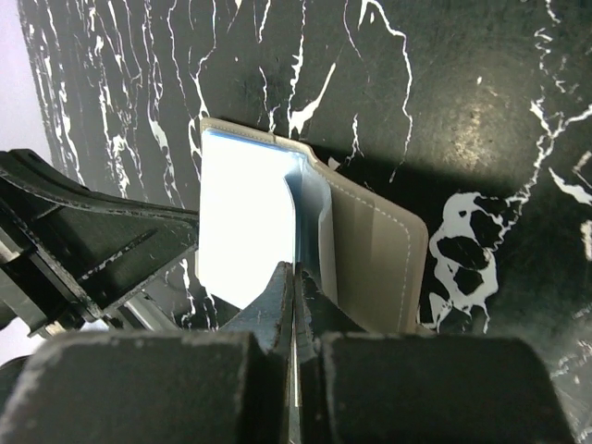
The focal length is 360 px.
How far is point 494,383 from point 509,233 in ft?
0.31

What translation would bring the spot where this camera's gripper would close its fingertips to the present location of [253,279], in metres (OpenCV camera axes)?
(-0.022, 0.009, 0.043)

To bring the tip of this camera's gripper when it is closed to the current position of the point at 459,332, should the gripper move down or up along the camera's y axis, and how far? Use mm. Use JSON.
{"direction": "down", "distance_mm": 20}

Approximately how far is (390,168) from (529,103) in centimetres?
4.9

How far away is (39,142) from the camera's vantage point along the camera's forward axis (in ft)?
1.61

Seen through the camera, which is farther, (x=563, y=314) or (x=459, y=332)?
(x=459, y=332)

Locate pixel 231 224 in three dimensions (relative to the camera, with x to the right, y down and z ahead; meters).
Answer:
(-0.036, -0.001, 0.192)

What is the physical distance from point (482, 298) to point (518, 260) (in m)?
0.02

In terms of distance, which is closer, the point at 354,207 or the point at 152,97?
the point at 354,207

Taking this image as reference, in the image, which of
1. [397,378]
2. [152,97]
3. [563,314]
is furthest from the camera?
[152,97]

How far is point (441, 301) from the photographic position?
0.447ft

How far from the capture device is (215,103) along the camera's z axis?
0.659 ft

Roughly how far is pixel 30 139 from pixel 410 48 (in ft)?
1.79

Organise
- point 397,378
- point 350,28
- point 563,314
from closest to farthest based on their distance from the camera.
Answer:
point 397,378
point 563,314
point 350,28

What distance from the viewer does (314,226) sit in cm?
15.3

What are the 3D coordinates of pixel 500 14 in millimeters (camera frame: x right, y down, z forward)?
(56, -59, 99)

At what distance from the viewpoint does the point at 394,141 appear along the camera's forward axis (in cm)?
13.2

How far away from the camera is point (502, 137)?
0.11 meters

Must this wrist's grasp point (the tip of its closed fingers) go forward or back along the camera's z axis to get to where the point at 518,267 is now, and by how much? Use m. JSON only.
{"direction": "back", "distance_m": 0.035}

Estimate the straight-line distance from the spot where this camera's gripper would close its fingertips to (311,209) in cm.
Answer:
2.8

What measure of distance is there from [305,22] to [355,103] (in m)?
0.04

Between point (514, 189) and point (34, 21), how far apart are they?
0.49 metres

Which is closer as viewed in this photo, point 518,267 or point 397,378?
point 397,378

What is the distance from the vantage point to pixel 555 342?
112 millimetres

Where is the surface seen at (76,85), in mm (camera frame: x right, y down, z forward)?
(-216, -136, 346)

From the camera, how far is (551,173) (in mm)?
101

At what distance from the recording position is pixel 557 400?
0.03m
